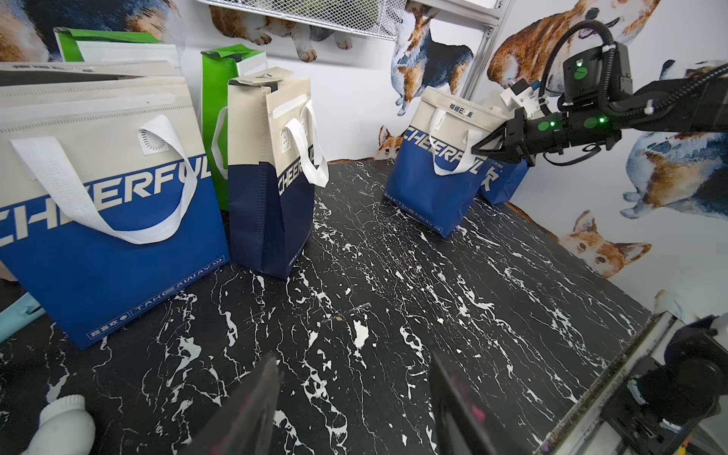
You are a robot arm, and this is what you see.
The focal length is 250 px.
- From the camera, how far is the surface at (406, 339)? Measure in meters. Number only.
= 0.396
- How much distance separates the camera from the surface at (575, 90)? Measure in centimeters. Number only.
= 38.7
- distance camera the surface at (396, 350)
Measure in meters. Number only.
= 0.380
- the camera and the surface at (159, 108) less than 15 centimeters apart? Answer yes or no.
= no
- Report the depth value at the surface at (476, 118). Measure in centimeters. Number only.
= 51.9
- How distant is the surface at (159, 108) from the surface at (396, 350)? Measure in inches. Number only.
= 16.3
